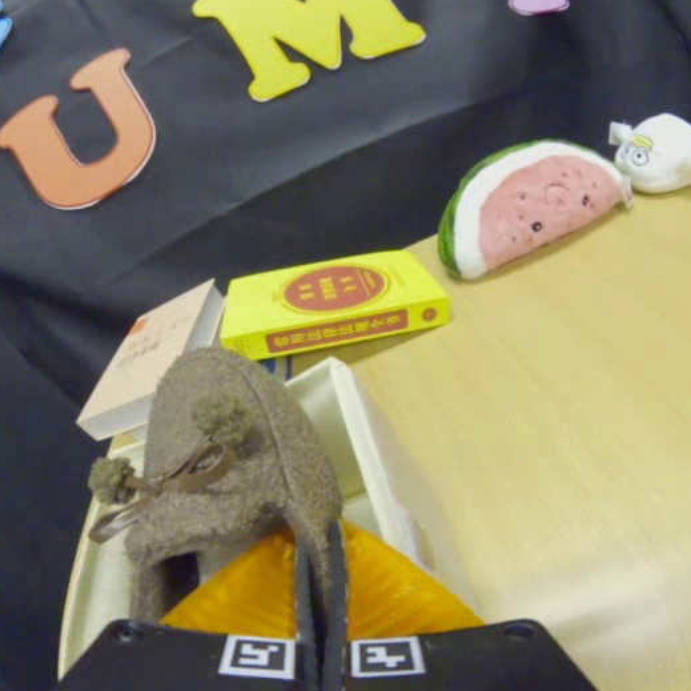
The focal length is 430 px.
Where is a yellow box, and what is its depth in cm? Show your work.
Pixel: (369, 296)
Edge pixels: (221, 323), (439, 284)
Size in the image = √((439 − 221)² + (323 − 284)²) = 221 px
Actual size ≈ 27.0 cm
Distance from the camera = focal length × actual size / size in the image = 430 × 27.0 / 221 = 52.5 cm
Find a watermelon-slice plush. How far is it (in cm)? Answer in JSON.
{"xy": [546, 185], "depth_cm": 47.9}
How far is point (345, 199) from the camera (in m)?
0.772
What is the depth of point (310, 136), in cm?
70.3
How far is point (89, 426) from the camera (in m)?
0.473
